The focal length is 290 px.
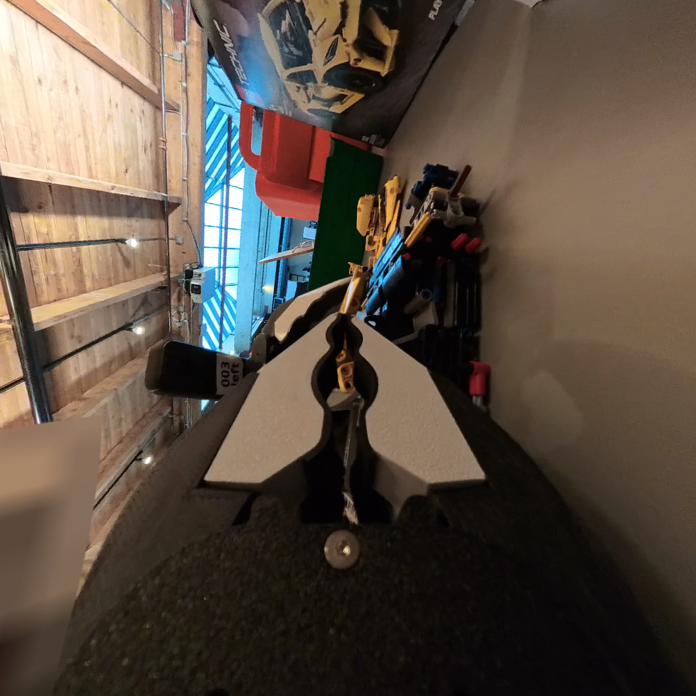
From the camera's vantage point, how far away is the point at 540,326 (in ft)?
0.360

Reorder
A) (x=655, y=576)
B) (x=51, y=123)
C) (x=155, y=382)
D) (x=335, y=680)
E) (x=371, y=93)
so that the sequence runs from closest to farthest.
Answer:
(x=335, y=680) → (x=655, y=576) → (x=155, y=382) → (x=371, y=93) → (x=51, y=123)

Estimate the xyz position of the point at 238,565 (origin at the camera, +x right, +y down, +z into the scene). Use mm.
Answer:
(-18, 35, 47)

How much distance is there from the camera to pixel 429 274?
0.170 meters

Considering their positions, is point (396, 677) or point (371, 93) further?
point (371, 93)

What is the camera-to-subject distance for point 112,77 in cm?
343.2

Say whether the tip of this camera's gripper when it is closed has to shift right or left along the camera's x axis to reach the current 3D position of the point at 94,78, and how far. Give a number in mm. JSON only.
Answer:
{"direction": "left", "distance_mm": 2766}

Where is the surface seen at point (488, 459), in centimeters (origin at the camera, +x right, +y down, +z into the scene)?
(3.3, 2.6, 6.9)

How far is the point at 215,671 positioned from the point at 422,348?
13.4 centimetres

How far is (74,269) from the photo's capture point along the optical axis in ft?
11.035

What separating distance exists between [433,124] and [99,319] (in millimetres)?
4982

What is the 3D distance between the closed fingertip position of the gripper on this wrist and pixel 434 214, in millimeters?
76

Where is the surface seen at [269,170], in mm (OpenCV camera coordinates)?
(-191, -430, 706)

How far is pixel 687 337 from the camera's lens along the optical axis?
0.067 m

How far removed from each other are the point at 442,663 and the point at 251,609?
2.7 centimetres

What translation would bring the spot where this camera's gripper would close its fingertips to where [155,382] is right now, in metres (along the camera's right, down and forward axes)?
(-0.148, 0.042, 0.073)

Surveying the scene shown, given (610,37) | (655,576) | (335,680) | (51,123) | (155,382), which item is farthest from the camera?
(51,123)

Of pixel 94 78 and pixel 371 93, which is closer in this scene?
pixel 371 93

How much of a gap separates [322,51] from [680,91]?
1.256 feet

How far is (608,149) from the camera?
94 mm

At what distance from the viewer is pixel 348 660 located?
3.9 centimetres

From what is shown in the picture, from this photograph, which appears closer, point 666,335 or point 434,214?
point 666,335

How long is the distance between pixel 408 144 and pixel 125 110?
5226mm

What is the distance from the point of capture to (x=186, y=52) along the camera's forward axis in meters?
4.219

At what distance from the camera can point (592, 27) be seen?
0.357 feet

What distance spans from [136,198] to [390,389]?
5560mm

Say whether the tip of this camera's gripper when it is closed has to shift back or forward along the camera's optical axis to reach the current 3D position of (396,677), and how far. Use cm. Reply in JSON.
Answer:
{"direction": "back", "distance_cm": 11.5}
